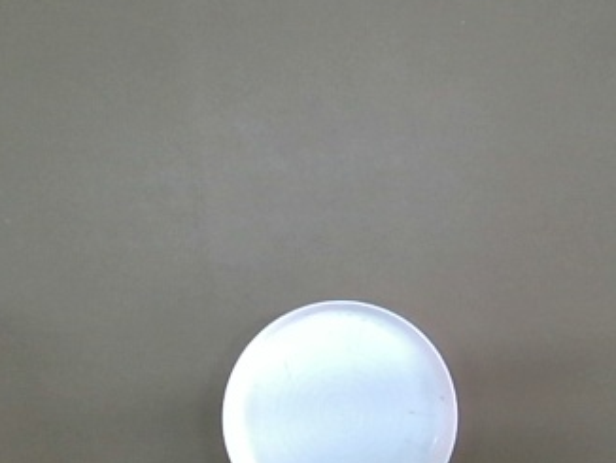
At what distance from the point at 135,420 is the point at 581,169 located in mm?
418

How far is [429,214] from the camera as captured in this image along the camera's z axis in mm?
594

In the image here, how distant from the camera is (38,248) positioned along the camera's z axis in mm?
599

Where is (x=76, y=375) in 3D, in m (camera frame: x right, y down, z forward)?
(-0.186, 0.116, 0.595)

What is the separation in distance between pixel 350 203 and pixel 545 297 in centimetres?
17.8

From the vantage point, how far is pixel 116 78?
1.979 ft

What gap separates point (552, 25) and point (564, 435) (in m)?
0.338

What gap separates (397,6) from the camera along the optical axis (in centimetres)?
60.1

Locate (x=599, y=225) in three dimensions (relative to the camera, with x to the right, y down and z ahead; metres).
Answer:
(0.241, -0.005, 0.591)

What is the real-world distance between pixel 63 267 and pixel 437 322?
30.5cm

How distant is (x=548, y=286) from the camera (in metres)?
0.590

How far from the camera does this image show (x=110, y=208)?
599 mm

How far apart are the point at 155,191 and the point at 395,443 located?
0.922 ft

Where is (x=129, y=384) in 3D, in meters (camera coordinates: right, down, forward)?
(-0.144, 0.124, 0.594)

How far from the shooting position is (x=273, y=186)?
59.7 centimetres

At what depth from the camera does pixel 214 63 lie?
60.2 cm

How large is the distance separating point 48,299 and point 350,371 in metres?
0.250

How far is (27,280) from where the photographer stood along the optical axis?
598 millimetres
